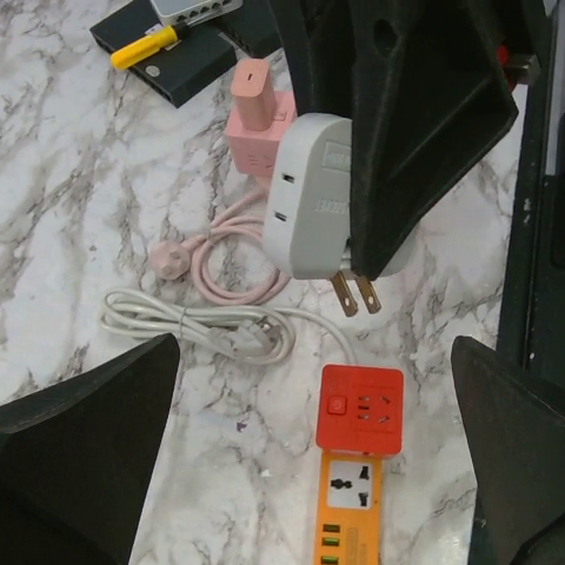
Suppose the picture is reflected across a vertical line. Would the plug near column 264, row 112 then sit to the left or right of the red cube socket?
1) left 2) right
2)

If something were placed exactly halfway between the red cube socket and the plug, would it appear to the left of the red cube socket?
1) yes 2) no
1)

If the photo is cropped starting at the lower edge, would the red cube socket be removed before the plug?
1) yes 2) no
1)

